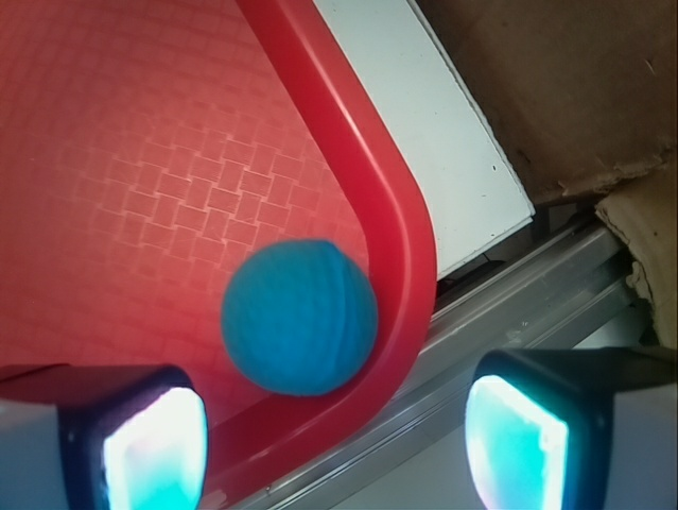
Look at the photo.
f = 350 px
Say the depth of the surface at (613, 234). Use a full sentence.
From the viewpoint of this photo, the surface at (613, 234) is 12 cm away.
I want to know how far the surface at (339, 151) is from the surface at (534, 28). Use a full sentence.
The surface at (339, 151) and the surface at (534, 28) sit about 7 cm from each other.
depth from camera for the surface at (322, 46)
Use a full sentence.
The surface at (322, 46) sits 10 cm from the camera.
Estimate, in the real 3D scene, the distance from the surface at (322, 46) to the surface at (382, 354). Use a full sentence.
The distance separating the surface at (322, 46) and the surface at (382, 354) is roughly 9 cm.
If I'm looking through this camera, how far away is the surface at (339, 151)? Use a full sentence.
From where the picture was taken, the surface at (339, 151) is about 11 cm away.
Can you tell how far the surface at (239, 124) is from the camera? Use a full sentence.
In camera coordinates, the surface at (239, 124) has a depth of 11 cm.
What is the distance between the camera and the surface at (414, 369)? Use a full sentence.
The distance from the camera to the surface at (414, 369) comes out to 11 cm.
